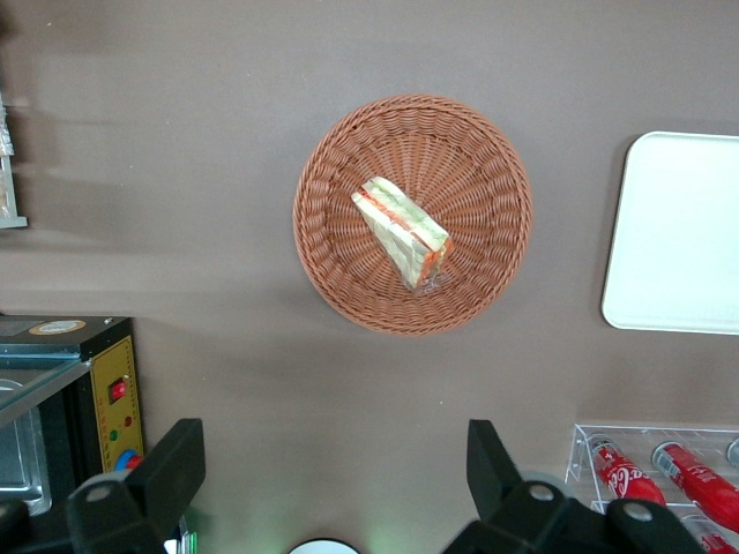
Straight-line distance, the basket at 485,150 to the surface at 704,436 in centimeters?
Answer: 54.4
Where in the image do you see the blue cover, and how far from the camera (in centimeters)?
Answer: No blue cover visible.
